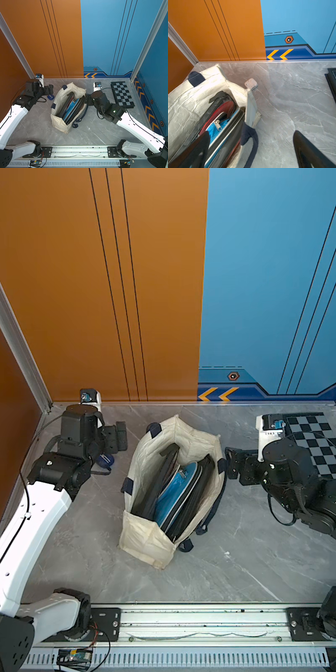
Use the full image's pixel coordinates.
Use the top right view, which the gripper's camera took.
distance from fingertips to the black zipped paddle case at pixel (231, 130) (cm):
17
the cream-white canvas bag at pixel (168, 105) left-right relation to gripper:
left
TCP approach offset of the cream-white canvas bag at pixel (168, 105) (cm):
14
